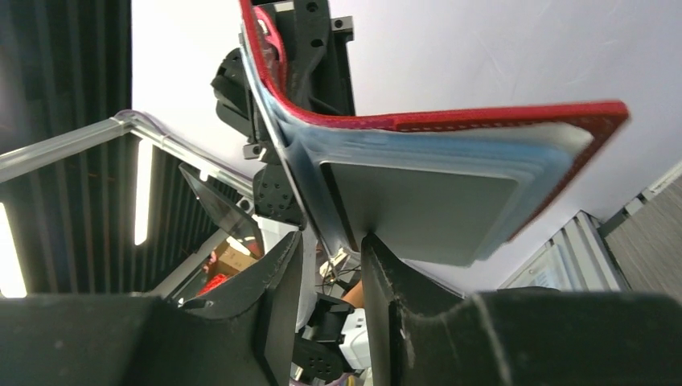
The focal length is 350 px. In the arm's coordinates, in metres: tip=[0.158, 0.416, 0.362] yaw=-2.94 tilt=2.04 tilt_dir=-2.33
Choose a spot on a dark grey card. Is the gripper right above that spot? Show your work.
Dark grey card: pixel (418, 209)
Spot straight below the gripper: (330, 239)
Gap right in the picture ≈ 0.024 m
Gap up in the picture ≈ -0.033 m, after correcting for the viewing angle (in raw pixels, the point is above the landing spot)
Picture right, in the arm's axes = (cos(yaw), sin(yaw)) = (cos(-2.94), sin(-2.94)) = (-0.980, -0.200)
Picture up, in the arm's axes = (-sin(yaw), cos(yaw)) = (0.200, -0.980)
Move = gap right · picture right + gap up · picture up = 0.024 · (-0.980, -0.200) + (-0.033) · (0.200, -0.980) = (-0.030, 0.028) m
Target = tip + move = (0.158, 0.416) + (-0.030, 0.028) = (0.128, 0.444) m
Length of the move = √((-0.030)² + 0.028²) = 0.041 m
Lined up (within 0.02 m)? 0.041 ≥ 0.02, so no
